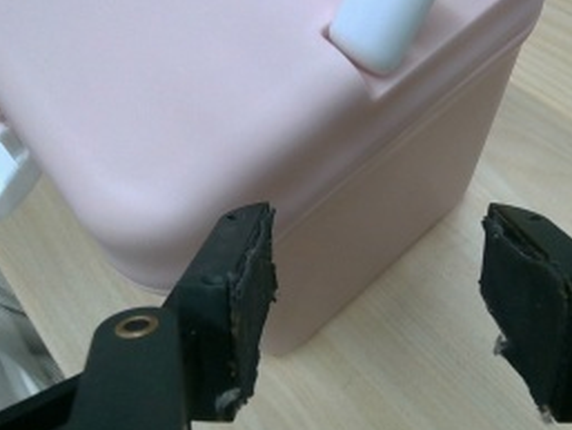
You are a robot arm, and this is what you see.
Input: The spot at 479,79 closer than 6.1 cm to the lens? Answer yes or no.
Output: no
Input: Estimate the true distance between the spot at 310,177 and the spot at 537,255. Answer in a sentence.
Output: The straight-line distance between the spot at 310,177 and the spot at 537,255 is 57 mm.
